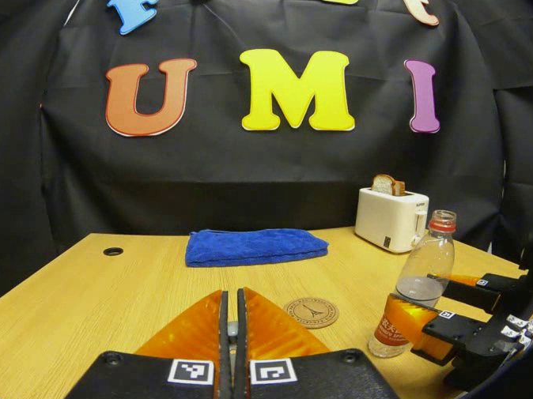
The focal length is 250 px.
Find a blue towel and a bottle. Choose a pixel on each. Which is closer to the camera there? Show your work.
Blue towel: at (274, 245), depth ≈ 58.1 cm
Bottle: at (432, 255), depth ≈ 17.6 cm
Compare the depths: 17.6 < 58.1
Closer to the camera: bottle
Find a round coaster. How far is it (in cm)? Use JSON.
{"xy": [313, 310], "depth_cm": 35.2}
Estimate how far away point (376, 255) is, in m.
0.539
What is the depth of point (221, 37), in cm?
69.1
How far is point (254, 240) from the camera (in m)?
0.618
